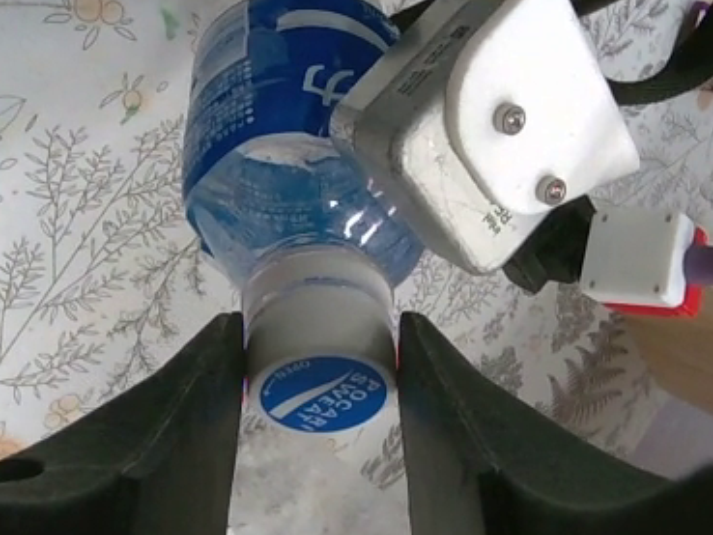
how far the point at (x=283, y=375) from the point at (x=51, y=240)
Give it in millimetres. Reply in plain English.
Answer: They're about 217 mm apart.
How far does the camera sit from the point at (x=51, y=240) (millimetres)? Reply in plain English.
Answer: Somewhere near 316 mm.
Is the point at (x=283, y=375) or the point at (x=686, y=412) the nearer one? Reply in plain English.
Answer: Should be the point at (x=283, y=375).
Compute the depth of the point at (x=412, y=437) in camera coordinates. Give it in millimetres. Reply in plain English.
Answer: Roughly 118 mm from the viewpoint.
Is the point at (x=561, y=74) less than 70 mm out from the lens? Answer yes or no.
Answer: No.
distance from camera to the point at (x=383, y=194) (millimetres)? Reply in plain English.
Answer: 150 mm from the camera.
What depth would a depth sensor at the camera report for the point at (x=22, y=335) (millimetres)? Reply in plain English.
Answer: Close to 322 mm.
